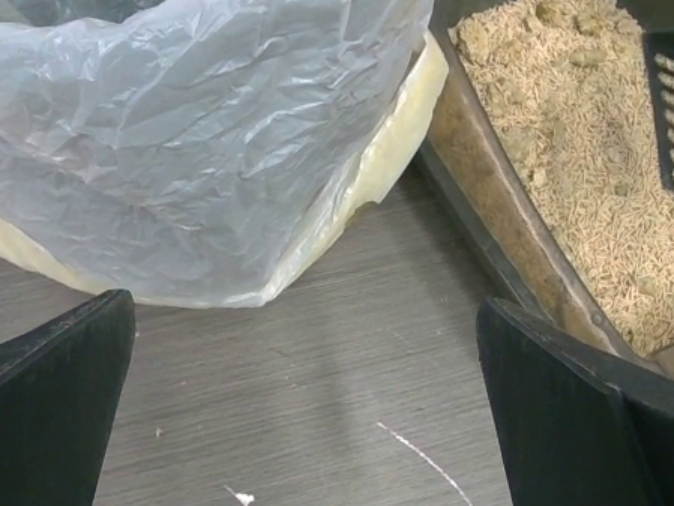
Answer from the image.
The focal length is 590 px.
the crinkled white bag at (177, 114) camera depth: 6.2 inches
farther one between the point at (246, 44) and the point at (413, 165): The point at (413, 165)
camera range to the point at (383, 307): 16.0 inches
measured depth of the point at (212, 343): 15.4 inches
the point at (45, 307) camera range: 15.2 inches
